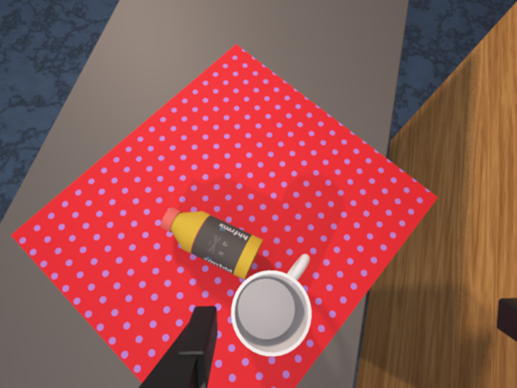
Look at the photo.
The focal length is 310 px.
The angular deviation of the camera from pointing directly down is 18 degrees.
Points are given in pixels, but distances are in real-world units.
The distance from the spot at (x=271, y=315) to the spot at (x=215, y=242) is 11.9 cm.
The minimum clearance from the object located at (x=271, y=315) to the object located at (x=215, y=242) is 0.5 cm.
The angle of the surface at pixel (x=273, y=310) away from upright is 90 degrees.
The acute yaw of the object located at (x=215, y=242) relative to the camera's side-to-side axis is 25 degrees.
